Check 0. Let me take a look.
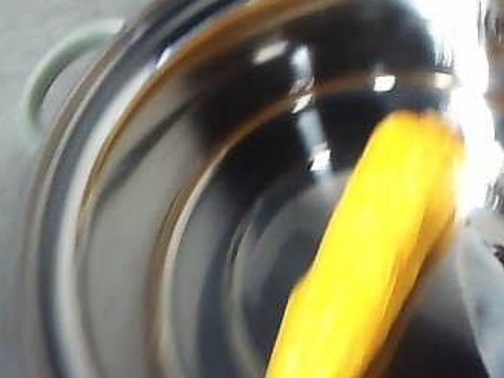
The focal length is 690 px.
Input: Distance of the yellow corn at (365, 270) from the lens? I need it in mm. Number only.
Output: 260
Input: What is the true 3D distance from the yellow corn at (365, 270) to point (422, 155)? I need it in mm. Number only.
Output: 50
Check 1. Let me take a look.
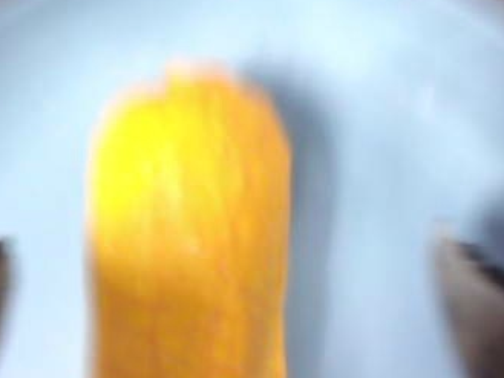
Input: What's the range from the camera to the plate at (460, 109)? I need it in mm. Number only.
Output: 152
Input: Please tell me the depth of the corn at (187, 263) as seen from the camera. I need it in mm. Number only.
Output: 121
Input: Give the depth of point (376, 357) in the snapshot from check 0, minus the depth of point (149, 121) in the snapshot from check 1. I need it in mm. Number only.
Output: 135
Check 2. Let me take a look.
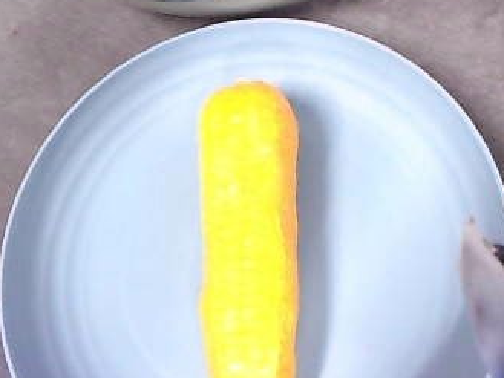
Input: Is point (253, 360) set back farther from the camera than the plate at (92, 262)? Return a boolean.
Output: False
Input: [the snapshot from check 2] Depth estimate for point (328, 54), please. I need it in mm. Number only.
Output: 300
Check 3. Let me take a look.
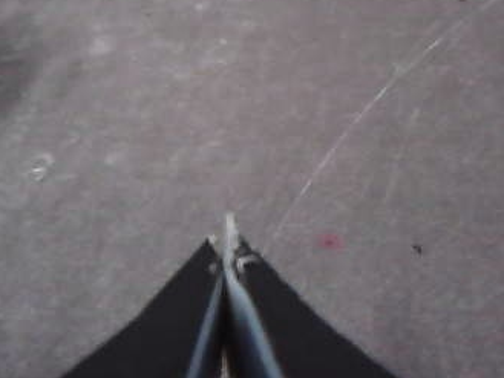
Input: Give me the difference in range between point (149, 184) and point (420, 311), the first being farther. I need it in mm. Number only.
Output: 73
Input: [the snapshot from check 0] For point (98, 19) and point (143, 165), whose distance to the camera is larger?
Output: point (98, 19)
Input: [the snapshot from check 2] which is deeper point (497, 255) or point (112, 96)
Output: point (112, 96)
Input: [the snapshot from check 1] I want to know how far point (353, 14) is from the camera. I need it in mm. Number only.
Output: 155
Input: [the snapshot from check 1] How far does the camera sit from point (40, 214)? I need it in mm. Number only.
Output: 173
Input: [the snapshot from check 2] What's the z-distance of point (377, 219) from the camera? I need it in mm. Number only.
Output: 282
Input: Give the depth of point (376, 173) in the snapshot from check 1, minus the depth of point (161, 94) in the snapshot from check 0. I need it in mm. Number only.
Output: -128
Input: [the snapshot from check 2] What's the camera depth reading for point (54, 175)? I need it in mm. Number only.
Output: 305
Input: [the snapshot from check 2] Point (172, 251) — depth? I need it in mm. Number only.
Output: 295
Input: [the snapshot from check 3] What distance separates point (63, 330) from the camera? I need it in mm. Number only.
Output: 275
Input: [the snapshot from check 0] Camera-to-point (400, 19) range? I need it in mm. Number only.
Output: 285
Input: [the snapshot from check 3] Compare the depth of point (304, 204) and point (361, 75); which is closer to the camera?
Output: point (304, 204)
